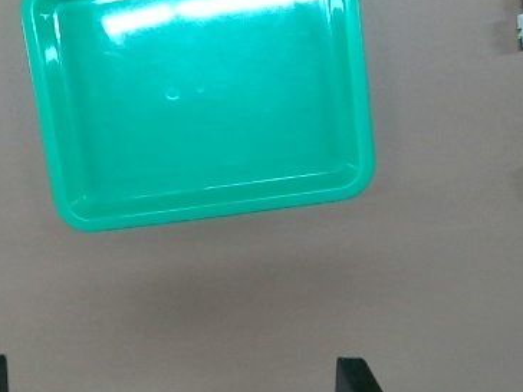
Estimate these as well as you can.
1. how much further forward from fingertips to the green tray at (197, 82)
16.9 in
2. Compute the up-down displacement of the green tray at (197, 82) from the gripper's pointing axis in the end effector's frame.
up: 4.2 in
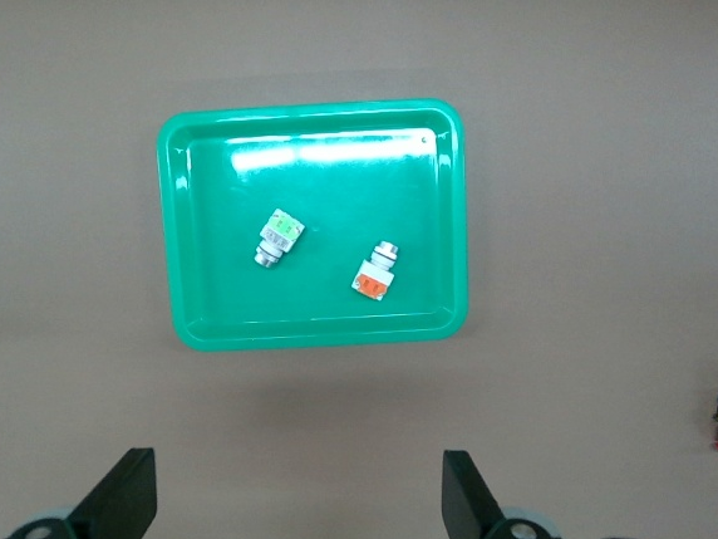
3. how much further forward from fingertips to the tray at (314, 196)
15.9 in
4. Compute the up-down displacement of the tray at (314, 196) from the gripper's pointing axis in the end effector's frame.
up: 4.7 in
